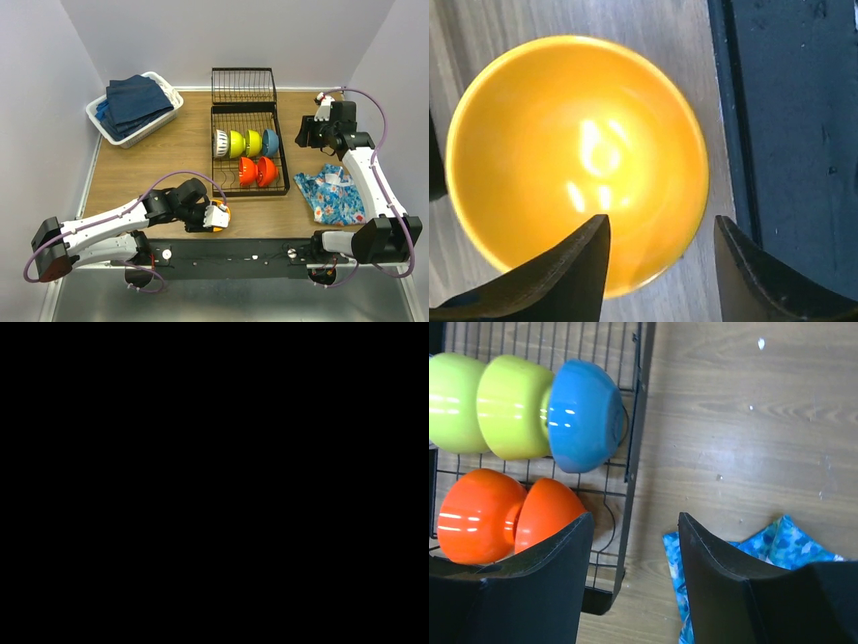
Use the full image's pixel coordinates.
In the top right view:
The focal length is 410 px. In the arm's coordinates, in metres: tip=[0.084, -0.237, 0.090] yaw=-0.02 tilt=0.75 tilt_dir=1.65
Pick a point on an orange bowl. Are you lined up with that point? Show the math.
Orange bowl: at (552, 149)
Where the gripper would land if lowered straight down: (672, 204)
Offset right in the picture ≈ -0.059 m
Offset up in the picture ≈ 0.024 m
Picture right, in the arm's axes = (cos(yaw), sin(yaw)) = (cos(-0.02), sin(-0.02)) = (1.000, -0.020)
Picture up, in the arm's axes = (-sin(yaw), cos(yaw)) = (0.020, 1.000)
Move = offset right × picture right + offset up × picture up = -0.059 × (1.000, -0.020) + 0.024 × (0.020, 1.000) = (-0.059, 0.025) m
Target = tip + move = (0.084, -0.237) + (-0.059, 0.025) = (0.025, -0.212) m
Distance to move = √((-0.059)² + 0.025²) = 0.064 m
Lined up (within 0.02 m)? 0.064 ≥ 0.02, so no
